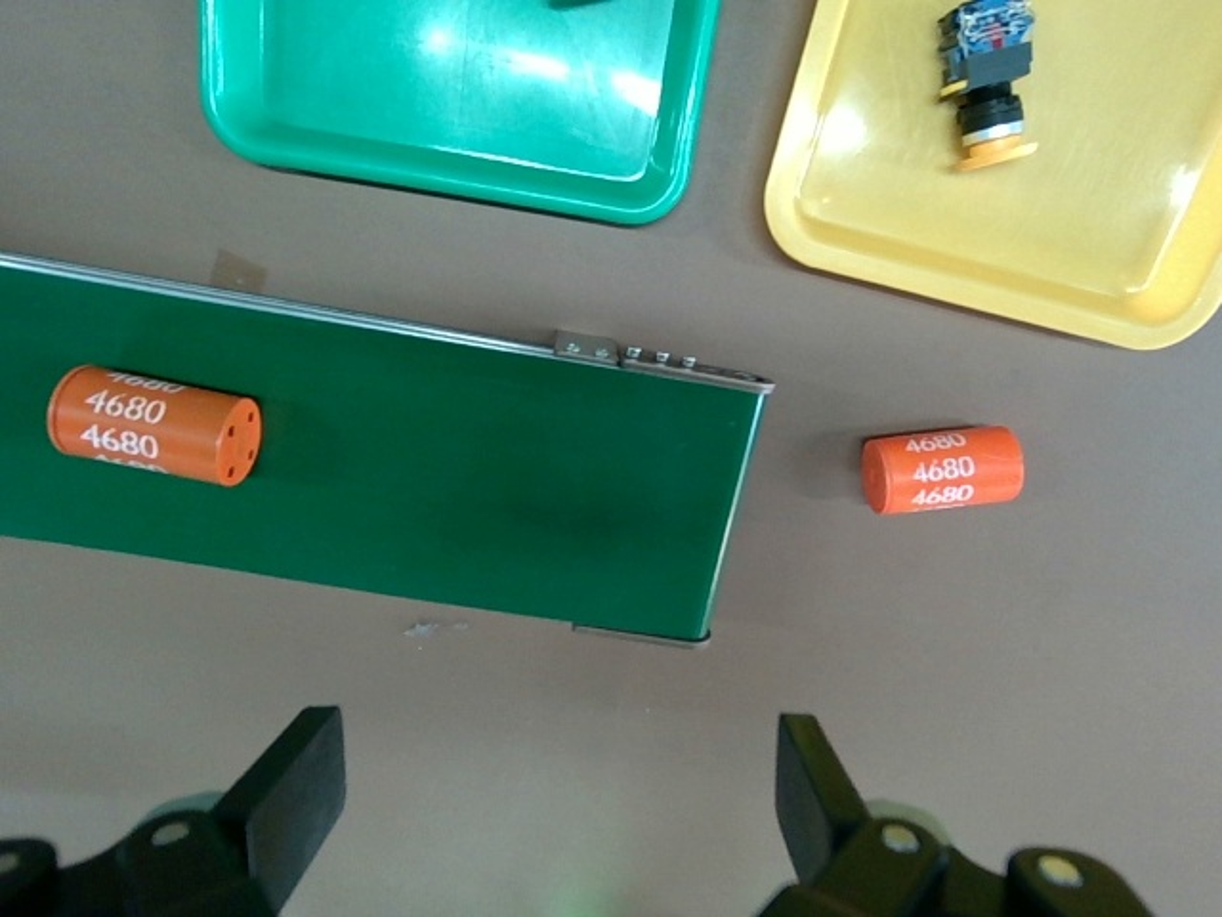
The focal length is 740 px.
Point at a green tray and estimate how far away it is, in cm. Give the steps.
Pixel: (558, 106)
Edge pixels: (207, 111), (697, 111)
Size in pixels = 697 - 207 = 490 px
Actual size ≈ 25.2 cm
Depth = focal length · actual size / size in pixels = 740 · 25.2 / 490 = 38.1 cm
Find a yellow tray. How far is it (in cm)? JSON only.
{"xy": [1089, 237], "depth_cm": 42.0}
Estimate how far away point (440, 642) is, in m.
0.511
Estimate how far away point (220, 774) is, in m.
0.550
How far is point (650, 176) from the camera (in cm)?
40.2
